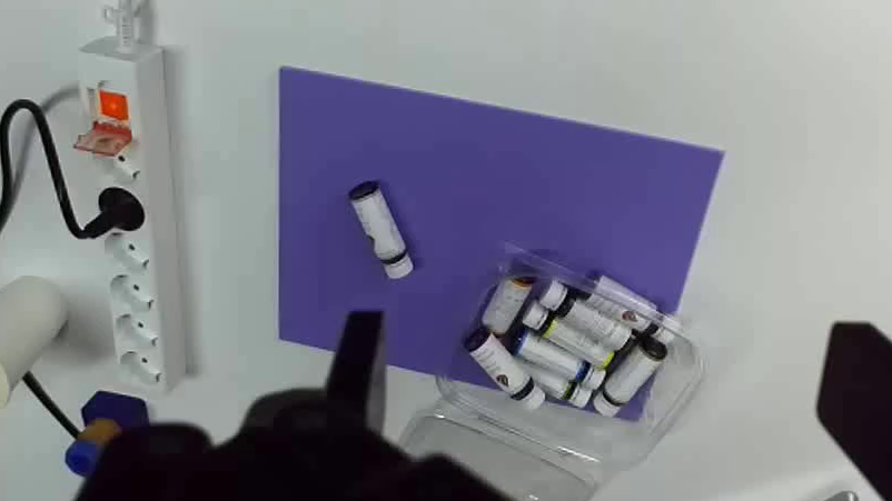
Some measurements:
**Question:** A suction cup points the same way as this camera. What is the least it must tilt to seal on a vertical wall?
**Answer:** approx. 56 deg

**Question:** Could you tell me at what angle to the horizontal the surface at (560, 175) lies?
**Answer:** approx. 2 deg

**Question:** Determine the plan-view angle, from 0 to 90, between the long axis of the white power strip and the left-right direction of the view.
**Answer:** approx. 84 deg

